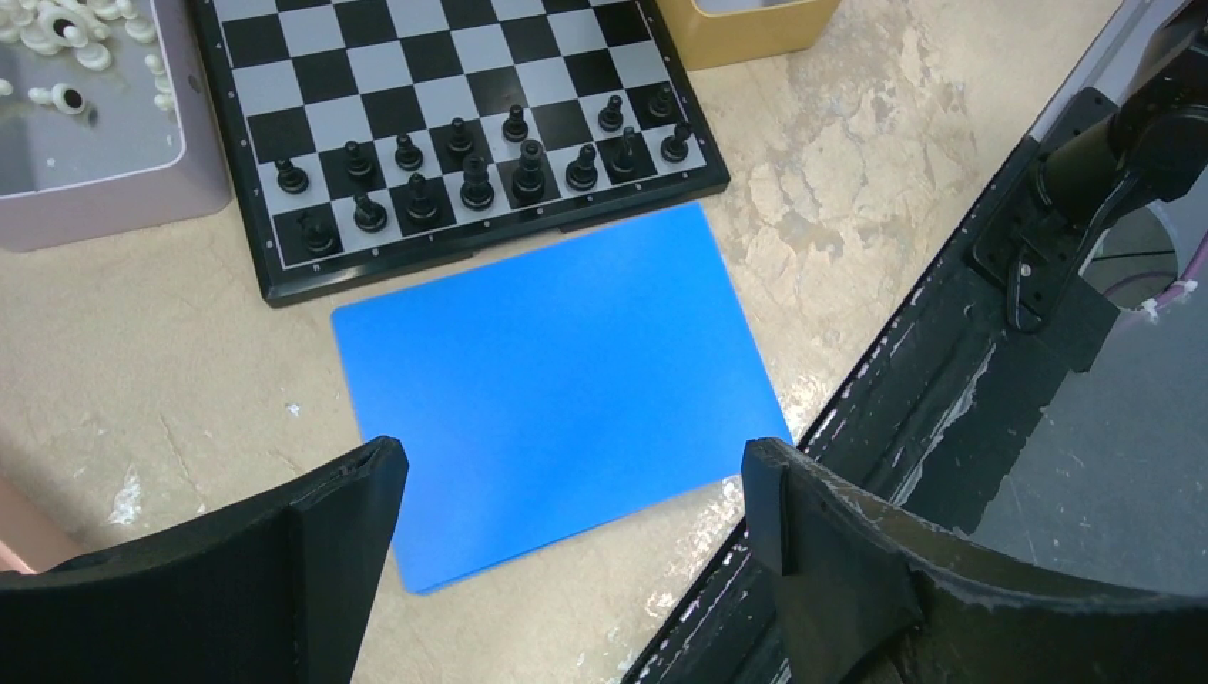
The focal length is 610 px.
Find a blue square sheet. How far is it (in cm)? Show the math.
Pixel: (560, 376)
Endpoints: (520, 255), (600, 524)
Span in pixels = √((600 - 520)² + (524 - 255)²) = 281 px
Real span ≈ 15.8 cm
Depth = focal length · real span / span in pixels = 610 · 15.8 / 281 = 34.3 cm
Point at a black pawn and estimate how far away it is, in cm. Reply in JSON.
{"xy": [291, 177], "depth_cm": 33.3}
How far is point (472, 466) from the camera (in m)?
0.327
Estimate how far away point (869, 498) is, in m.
0.104
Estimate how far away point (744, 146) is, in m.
0.414
